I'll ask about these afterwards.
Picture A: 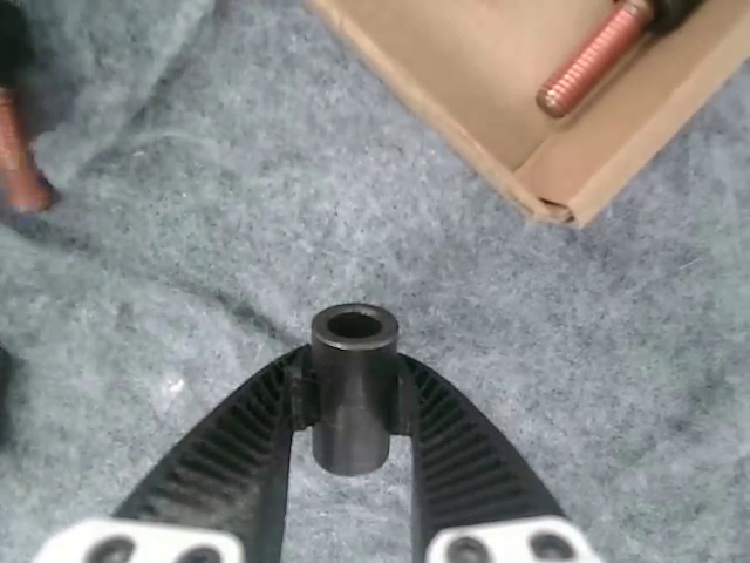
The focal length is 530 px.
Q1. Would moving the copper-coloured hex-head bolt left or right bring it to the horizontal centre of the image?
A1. Left.

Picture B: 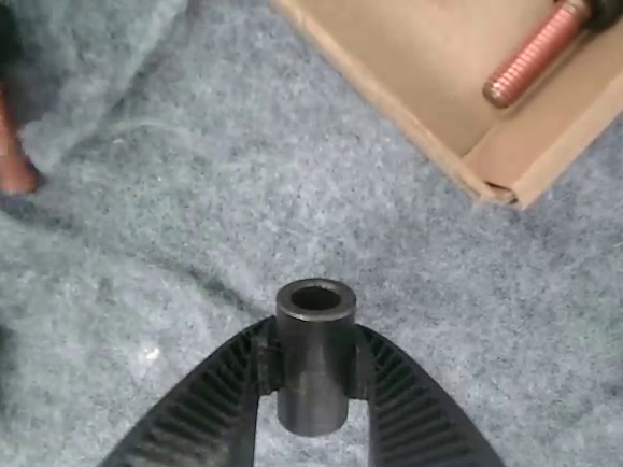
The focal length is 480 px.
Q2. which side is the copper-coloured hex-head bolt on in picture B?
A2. Right.

